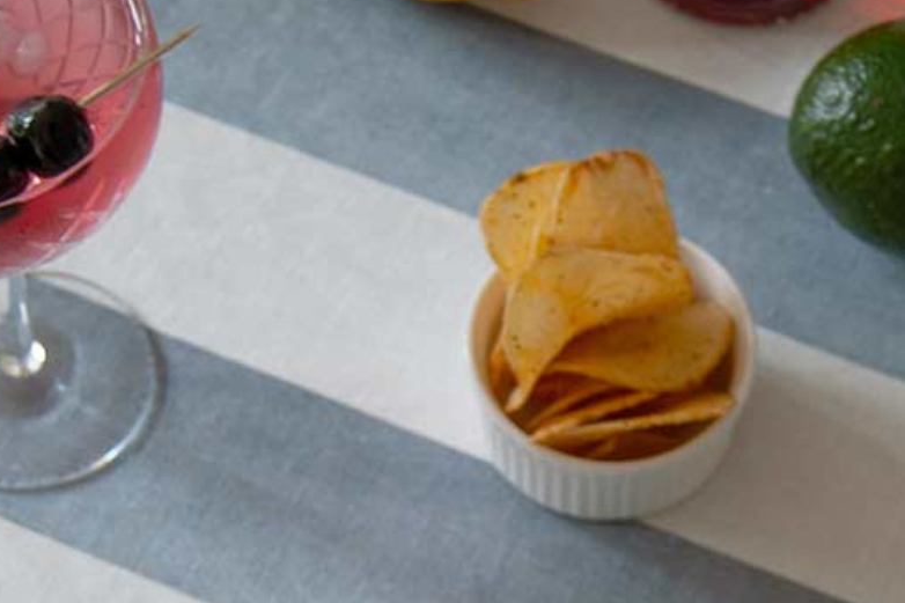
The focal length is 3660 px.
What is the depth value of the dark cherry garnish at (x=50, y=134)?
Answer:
102.4 centimeters.
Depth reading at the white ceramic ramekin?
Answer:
114.0 centimeters.
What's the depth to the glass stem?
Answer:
119.1 centimeters.
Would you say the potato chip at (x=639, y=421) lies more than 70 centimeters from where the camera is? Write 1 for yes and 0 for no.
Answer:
1
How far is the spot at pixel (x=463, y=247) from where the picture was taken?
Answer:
121.8 centimeters.
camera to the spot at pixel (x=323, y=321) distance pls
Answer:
120.6 centimeters.
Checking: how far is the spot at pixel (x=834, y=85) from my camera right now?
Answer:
116.5 centimeters.
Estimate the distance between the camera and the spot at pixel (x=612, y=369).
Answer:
111.6 centimeters.
